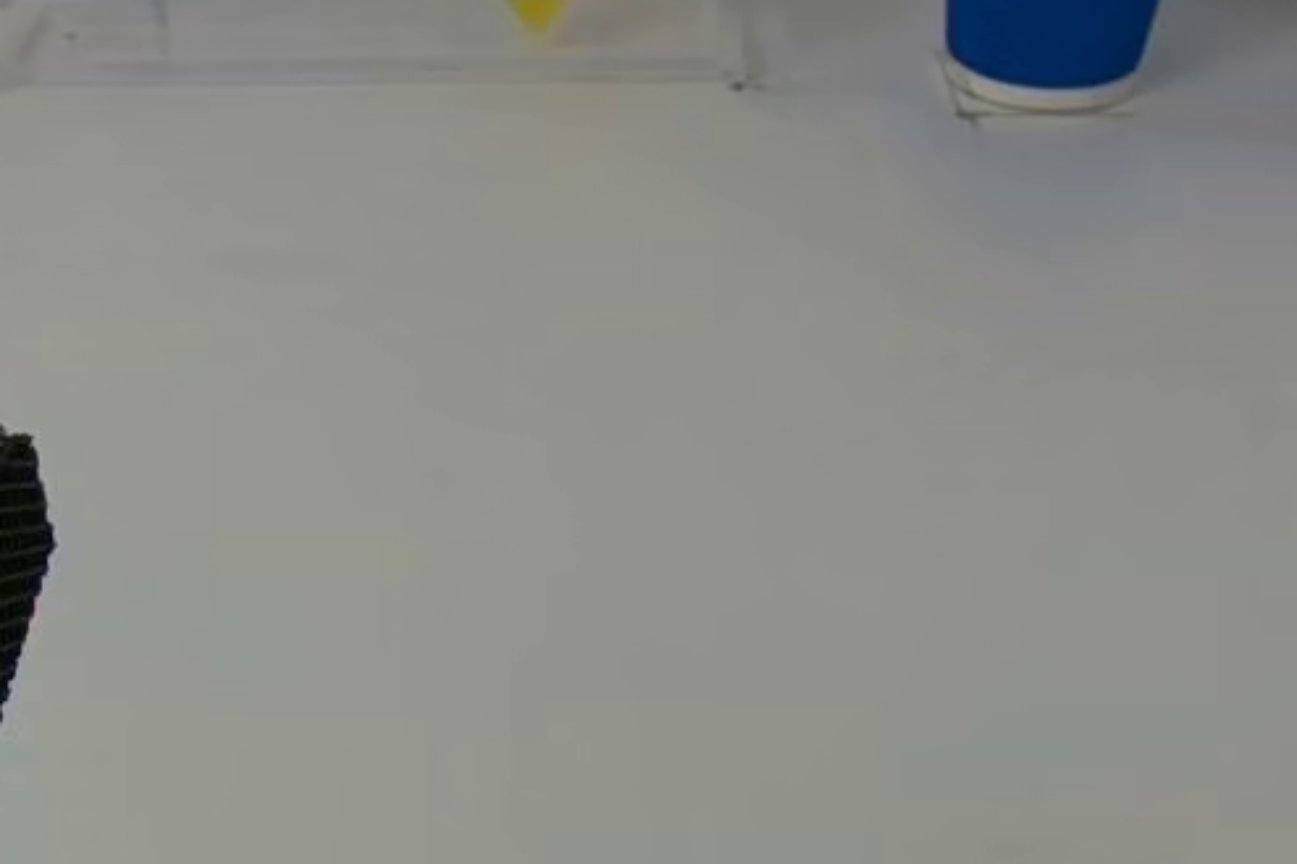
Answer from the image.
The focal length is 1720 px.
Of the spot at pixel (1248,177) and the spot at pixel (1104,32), the spot at pixel (1104,32) is higher.
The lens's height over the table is 21 cm.
